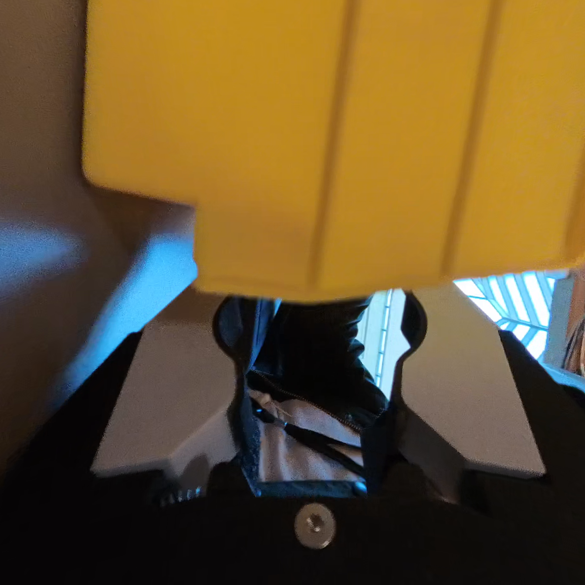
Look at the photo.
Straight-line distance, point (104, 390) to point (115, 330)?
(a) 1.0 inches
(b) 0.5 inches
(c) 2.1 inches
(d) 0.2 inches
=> a
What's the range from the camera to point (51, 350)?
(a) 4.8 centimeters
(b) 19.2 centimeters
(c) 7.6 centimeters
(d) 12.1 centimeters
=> c
